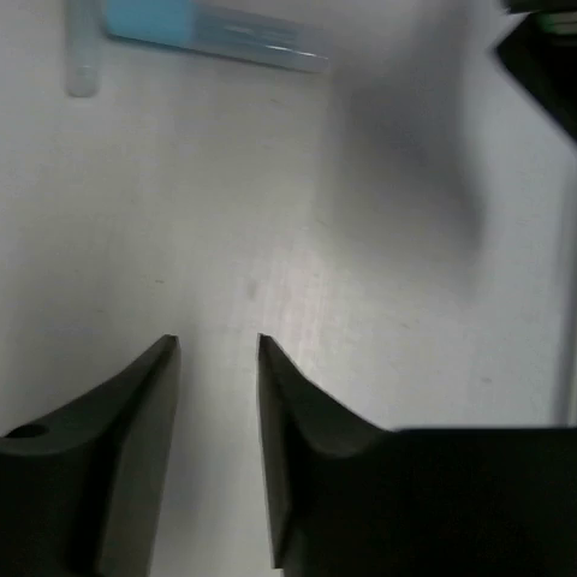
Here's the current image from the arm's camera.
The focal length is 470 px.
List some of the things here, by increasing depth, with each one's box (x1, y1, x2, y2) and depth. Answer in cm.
- clear plastic tube: [105, 0, 327, 72], 24.2 cm
- clear plastic tube: [65, 0, 100, 97], 25.0 cm

